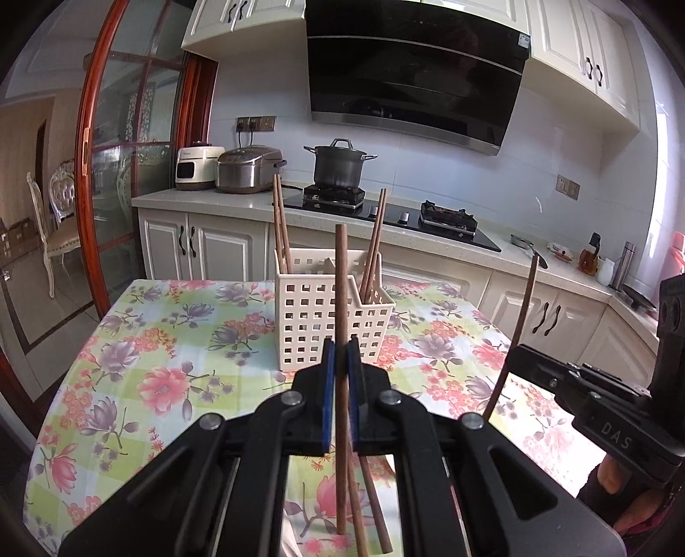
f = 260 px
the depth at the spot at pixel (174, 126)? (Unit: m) 1.147m
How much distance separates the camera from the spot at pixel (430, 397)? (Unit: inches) 12.7in
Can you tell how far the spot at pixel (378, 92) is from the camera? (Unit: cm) 91.3cm
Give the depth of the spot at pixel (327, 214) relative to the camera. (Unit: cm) 82.8cm
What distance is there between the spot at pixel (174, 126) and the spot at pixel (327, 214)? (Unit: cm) 124.1cm
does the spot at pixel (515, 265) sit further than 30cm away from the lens Yes
